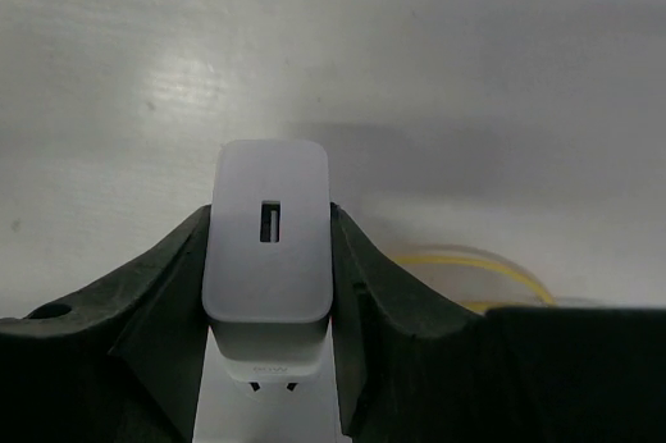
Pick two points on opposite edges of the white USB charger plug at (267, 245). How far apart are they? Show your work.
Actual span ≈ 7.4 cm
Edge pixels: (267, 140), (267, 382)
Span in pixels = 382 - 140 = 242 px
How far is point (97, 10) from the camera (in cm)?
18.1
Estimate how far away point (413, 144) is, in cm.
19.5
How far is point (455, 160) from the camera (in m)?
0.20
